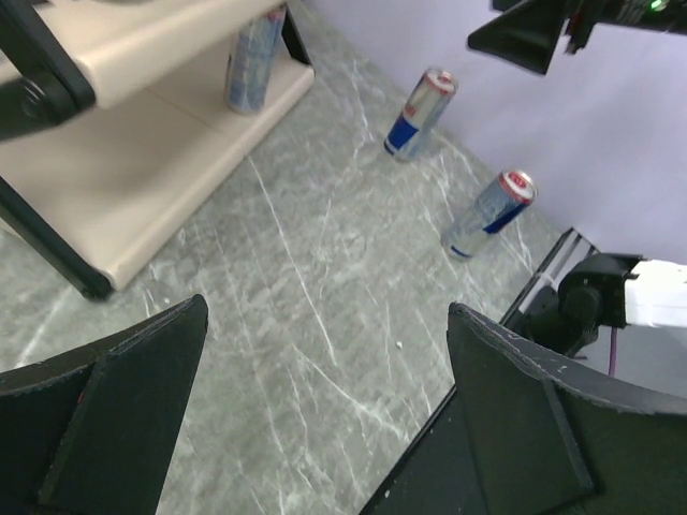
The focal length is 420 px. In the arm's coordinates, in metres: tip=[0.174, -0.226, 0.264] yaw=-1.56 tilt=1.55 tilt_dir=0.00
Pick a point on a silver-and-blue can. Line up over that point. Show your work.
Silver-and-blue can: at (251, 59)
Where the gripper would land: (213, 460)
Error right in the image ≈ -0.053 m, after correcting for the viewing angle (in raw pixels, the point is right of the landing spot)
Error up in the image ≈ 0.402 m
Image right, in the arm's axes = (cos(yaw), sin(yaw)) = (cos(-1.56), sin(-1.56)) = (0.011, -1.000)
Image up, in the arm's axes = (-sin(yaw), cos(yaw)) = (1.000, 0.011)
Move = error right × image right + error up × image up = -0.053 × (0.011, -1.000) + 0.402 × (1.000, 0.011) = (0.401, 0.057) m
Target = tip + move = (0.174, -0.226) + (0.401, 0.057) = (0.575, -0.169) m
Length of the move = √(0.401² + 0.057²) = 0.405 m
Lined up before moving (within 0.02 m)? 0.405 ≥ 0.02, so no
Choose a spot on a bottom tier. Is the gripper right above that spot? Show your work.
Bottom tier: at (115, 177)
Where the gripper would land: (213, 460)
Error right in the image ≈ -0.149 m
Error up in the image ≈ 0.241 m
Image right, in the arm's axes = (cos(yaw), sin(yaw)) = (cos(-1.56), sin(-1.56)) = (0.011, -1.000)
Image up, in the arm's axes = (-sin(yaw), cos(yaw)) = (1.000, 0.011)
Move = error right × image right + error up × image up = -0.149 × (0.011, -1.000) + 0.241 × (1.000, 0.011) = (0.239, 0.152) m
Target = tip + move = (0.174, -0.226) + (0.239, 0.152) = (0.413, -0.074) m
Length of the move = √(0.239² + 0.152²) = 0.283 m
Lined up (within 0.02 m)? 0.283 ≥ 0.02, so no
